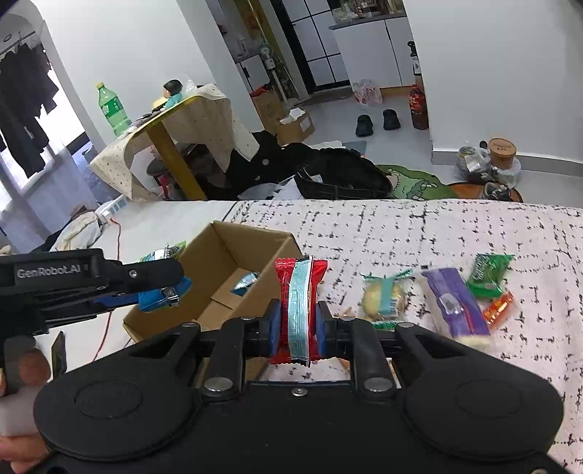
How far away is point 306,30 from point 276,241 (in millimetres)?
3092

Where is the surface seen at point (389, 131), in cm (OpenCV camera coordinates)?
(58.7, -70.6, 160.4)

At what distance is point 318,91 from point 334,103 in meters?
0.66

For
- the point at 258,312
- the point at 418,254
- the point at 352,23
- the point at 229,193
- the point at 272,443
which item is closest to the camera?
the point at 272,443

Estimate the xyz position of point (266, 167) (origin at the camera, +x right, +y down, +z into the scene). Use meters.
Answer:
(-0.180, -0.401, 1.466)

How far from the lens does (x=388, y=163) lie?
4.412 feet

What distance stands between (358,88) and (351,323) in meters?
2.45

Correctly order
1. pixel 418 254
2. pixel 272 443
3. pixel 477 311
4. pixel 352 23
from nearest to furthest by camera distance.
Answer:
pixel 272 443
pixel 477 311
pixel 418 254
pixel 352 23

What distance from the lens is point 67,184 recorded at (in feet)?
6.49

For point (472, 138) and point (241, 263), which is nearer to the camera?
point (241, 263)

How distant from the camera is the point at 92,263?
100mm

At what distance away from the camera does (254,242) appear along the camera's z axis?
356 mm

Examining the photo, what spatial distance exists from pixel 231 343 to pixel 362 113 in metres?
2.24

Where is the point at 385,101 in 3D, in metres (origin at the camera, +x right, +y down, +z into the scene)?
(0.734, -1.178, 2.013)

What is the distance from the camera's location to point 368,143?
1.58m

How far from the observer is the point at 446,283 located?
0.823ft

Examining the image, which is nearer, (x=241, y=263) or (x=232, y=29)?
(x=241, y=263)

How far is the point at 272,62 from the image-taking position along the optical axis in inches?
99.73

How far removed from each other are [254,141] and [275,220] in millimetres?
725

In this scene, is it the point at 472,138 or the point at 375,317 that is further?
the point at 472,138

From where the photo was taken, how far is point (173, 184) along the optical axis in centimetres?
144.1

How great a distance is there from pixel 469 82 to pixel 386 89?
1394 millimetres

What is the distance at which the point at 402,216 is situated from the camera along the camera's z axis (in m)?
0.38
